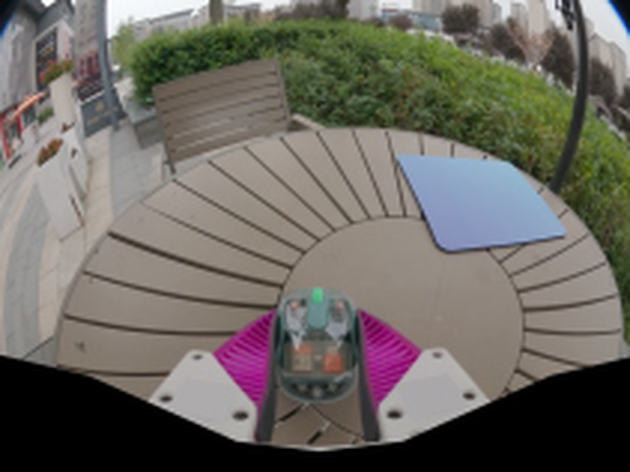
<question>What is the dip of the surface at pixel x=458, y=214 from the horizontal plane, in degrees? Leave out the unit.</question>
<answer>1</answer>
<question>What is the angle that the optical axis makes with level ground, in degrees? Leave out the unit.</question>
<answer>45</answer>
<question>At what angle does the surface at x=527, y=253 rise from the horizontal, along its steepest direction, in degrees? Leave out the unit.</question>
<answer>0</answer>
